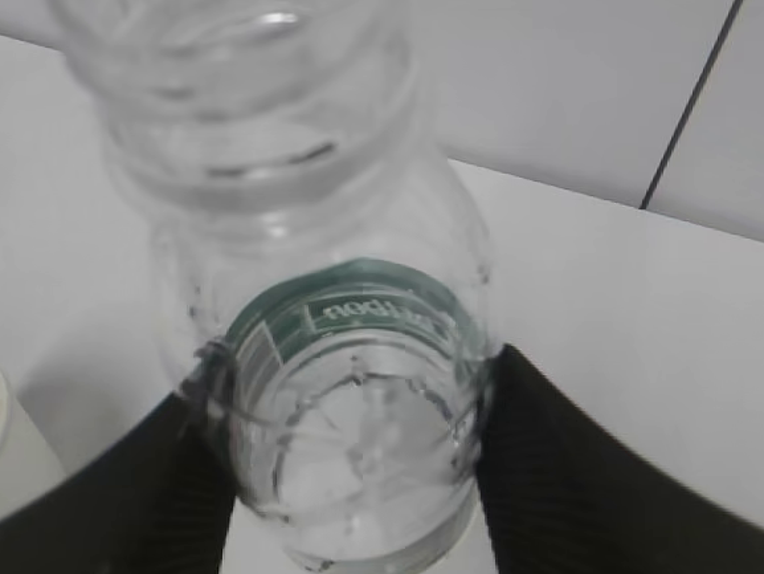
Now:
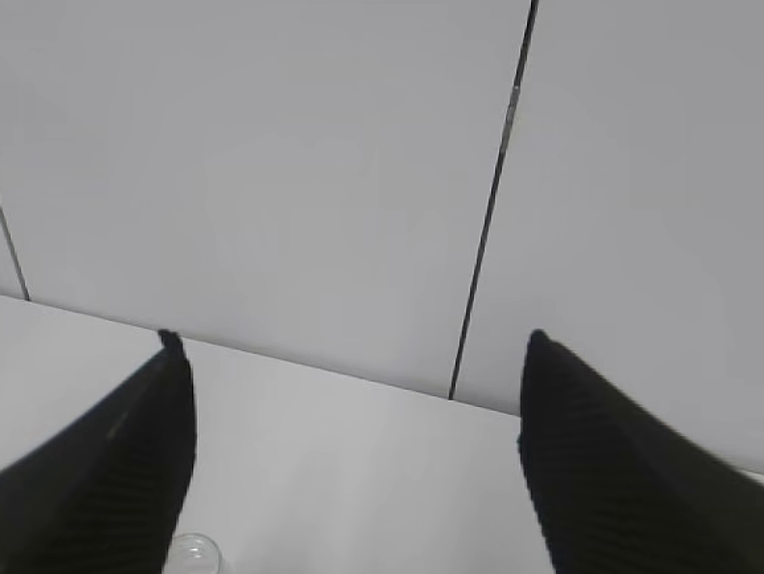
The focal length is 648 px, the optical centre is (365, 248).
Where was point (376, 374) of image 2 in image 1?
[535, 163]
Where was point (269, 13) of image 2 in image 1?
out of view
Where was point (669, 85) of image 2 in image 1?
out of view
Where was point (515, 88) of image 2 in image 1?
out of view
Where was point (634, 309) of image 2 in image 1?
out of view
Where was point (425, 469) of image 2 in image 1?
[598, 283]
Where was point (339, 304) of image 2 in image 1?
[498, 61]
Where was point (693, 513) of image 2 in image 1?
on the gripper
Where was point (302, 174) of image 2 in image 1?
out of view
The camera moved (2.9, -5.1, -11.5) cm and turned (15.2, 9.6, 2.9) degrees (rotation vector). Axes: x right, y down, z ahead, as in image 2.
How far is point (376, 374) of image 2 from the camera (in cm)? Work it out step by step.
Match in image 1: (535, 163)
Lens distortion: small
Corrected for the turn = (535, 163) rotated by (-15.2, -9.6, -2.9) degrees = (422, 331)
Parallax in x = 422 - 376 = 46 px
Pixels from centre = 422 - 365 = 57 px
Depth = (focal length * move right - pixels from centre * move ahead) / parallax = (648 * 2.9 - 57 * (-11.5)) / 46 = (1879.2 - (-655.5)) / 46 = 2534.7 / 46 = 55.1 cm
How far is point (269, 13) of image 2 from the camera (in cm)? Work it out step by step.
Match in image 1: out of view, so can't triangulate
Depth ≈ 39.2 cm
